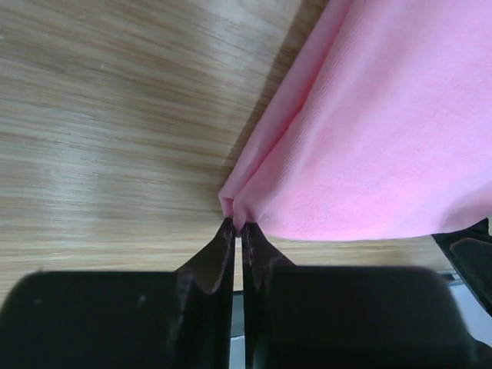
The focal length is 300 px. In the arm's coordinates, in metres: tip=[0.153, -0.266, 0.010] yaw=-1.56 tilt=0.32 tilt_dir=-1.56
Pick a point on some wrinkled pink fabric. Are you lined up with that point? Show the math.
Wrinkled pink fabric: at (370, 145)
Where the gripper would land: (238, 218)
Error right in the image ≈ 0.050 m
Error up in the image ≈ 0.045 m
Image right, in the arm's axes = (cos(yaw), sin(yaw)) = (cos(-1.56), sin(-1.56)) = (0.011, -1.000)
Image up, in the arm's axes = (-sin(yaw), cos(yaw)) = (1.000, 0.011)
Move = error right · image right + error up · image up = 0.050 · (0.011, -1.000) + 0.045 · (1.000, 0.011) = (0.046, -0.050) m
Target = tip + move = (0.153, -0.266) + (0.046, -0.050) = (0.199, -0.316) m
Length of the move = √(0.046² + (-0.050)²) = 0.068 m
Lined up (within 0.02 m)? 0.068 ≥ 0.02, so no
